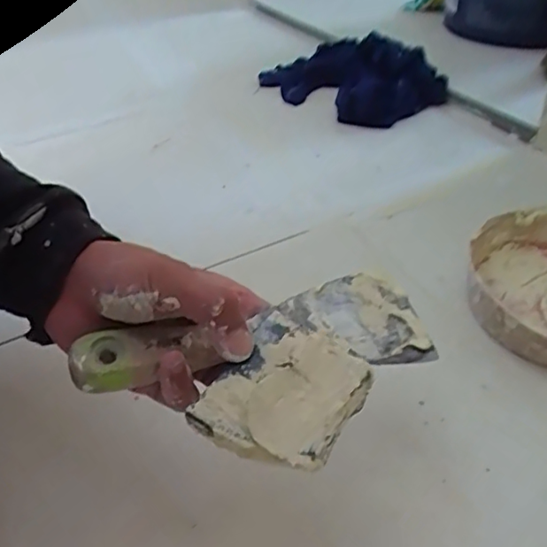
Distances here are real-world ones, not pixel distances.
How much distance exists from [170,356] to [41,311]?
8.0cm

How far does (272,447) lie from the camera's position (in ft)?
0.78

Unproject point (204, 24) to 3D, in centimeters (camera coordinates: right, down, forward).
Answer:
(-14.1, -50.7, 117.7)

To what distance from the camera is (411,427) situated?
429 millimetres

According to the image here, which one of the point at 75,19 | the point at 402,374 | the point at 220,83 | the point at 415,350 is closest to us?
the point at 415,350

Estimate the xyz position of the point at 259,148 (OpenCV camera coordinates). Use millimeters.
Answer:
(-18, -167, 772)

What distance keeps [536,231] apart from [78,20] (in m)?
1.13

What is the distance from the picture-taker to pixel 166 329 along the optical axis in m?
0.30

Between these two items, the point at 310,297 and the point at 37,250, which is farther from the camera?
the point at 310,297

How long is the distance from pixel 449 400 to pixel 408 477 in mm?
83

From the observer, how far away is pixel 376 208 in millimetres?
673

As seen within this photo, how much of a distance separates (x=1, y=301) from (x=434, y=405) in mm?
316

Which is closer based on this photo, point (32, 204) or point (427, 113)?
point (32, 204)

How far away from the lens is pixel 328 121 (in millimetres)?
846

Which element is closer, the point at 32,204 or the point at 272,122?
the point at 32,204

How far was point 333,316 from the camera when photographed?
34.4 centimetres

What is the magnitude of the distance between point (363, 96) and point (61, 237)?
596mm

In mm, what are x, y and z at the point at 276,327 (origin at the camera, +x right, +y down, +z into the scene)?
(1, 26, 278)

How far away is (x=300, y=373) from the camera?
25.4cm

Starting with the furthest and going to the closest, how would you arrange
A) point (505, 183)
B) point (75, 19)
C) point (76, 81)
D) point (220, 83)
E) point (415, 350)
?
point (75, 19), point (76, 81), point (220, 83), point (505, 183), point (415, 350)

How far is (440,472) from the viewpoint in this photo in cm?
40.0

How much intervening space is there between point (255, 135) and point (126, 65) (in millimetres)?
501

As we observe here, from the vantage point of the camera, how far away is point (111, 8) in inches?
52.93
